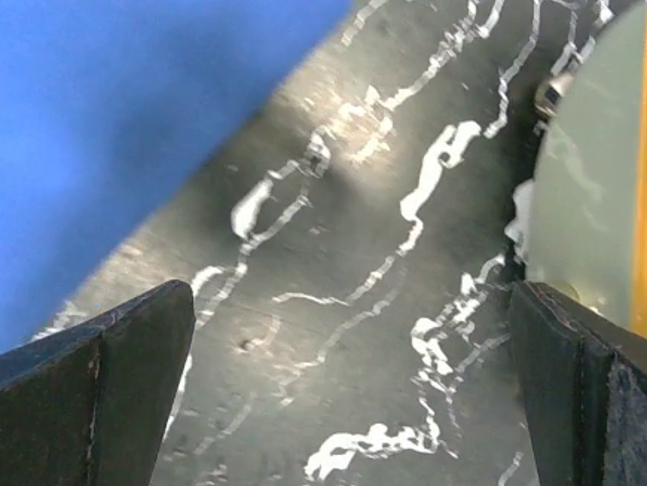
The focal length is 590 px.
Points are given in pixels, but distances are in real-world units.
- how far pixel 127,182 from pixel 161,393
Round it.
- 5 inches
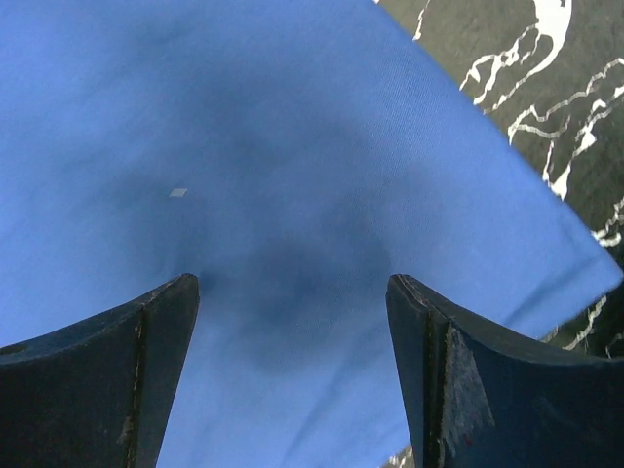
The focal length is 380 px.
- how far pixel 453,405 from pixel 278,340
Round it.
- 4 inches
